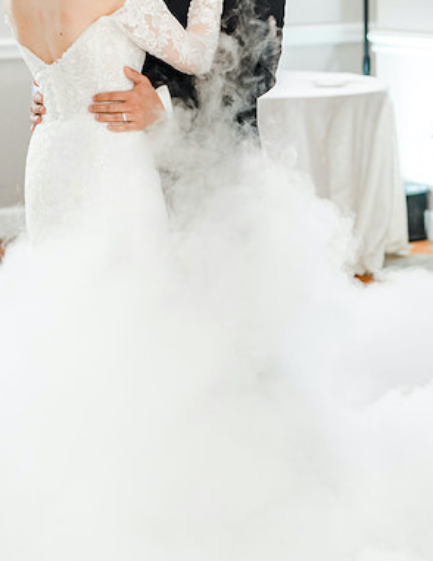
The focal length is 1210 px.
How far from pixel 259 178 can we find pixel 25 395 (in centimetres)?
71

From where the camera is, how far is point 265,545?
2.17m

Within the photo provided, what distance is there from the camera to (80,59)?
232 centimetres

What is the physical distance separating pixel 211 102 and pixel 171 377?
22.1 inches

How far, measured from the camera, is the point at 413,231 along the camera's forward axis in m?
5.88

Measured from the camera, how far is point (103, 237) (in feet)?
7.97

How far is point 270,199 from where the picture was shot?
9.26 feet

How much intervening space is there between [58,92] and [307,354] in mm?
953

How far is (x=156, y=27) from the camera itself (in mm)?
2280

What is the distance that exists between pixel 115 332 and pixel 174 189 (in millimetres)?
338

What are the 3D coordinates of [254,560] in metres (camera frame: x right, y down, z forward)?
(0.06, 0.47, 2.14)

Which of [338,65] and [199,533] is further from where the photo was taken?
[338,65]

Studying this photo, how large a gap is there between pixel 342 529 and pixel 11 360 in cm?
72

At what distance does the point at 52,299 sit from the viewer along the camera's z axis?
96.5 inches

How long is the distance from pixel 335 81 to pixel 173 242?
2.94 metres

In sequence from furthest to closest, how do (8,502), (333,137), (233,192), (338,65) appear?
(338,65)
(333,137)
(233,192)
(8,502)

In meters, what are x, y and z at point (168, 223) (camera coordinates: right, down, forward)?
(-0.10, -0.12, 2.53)

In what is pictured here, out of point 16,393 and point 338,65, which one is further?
point 338,65

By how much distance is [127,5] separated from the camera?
2268 mm

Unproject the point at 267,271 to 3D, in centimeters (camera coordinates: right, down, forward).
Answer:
(12, -2, 294)

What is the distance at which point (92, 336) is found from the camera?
2.42m

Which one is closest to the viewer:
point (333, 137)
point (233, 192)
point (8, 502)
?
point (8, 502)

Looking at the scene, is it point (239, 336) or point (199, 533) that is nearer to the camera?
point (199, 533)
